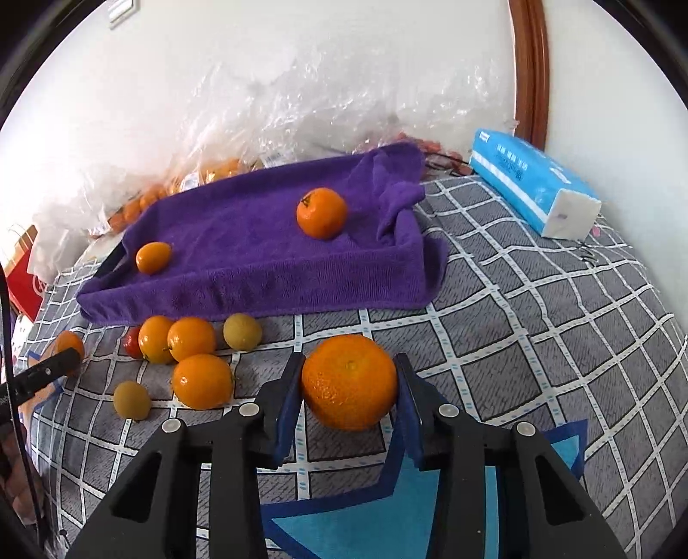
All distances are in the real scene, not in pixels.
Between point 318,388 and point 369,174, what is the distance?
242 millimetres

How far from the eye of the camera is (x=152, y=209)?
0.938 feet

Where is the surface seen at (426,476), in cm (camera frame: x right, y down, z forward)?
(3.4, 8.0, 9.2)

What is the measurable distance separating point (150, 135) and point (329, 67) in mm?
395

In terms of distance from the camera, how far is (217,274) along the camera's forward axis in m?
0.15

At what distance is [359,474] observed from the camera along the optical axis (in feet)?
0.32

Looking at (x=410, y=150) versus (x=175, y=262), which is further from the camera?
(x=410, y=150)

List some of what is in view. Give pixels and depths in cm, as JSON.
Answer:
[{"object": "blue tissue pack", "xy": [533, 185], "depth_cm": 18.5}]

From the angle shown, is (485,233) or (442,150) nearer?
(485,233)

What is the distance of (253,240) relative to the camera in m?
0.23

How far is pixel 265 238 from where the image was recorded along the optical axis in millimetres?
234

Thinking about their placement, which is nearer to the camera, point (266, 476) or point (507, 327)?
point (266, 476)

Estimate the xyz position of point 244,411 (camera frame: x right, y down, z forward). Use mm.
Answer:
(-33, 38, 74)

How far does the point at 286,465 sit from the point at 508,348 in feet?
0.42

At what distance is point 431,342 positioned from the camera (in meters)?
0.14

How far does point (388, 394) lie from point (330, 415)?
2.4 cm

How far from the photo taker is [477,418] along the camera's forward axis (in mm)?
107

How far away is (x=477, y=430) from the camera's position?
65 mm
